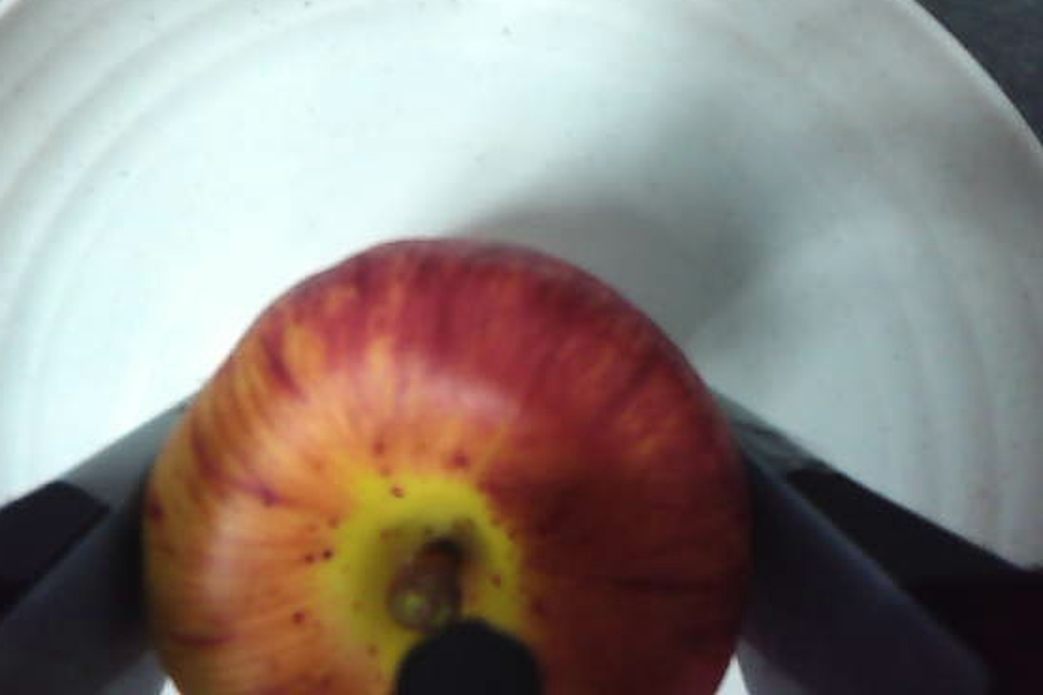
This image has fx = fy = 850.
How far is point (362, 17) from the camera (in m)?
0.134
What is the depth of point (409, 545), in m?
0.080
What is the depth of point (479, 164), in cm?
14.2
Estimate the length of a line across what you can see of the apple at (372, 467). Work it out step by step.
Actual span ≈ 6.2 cm
Edges: (155, 467), (740, 467)
Span in the image = 740 - 155 = 585 px
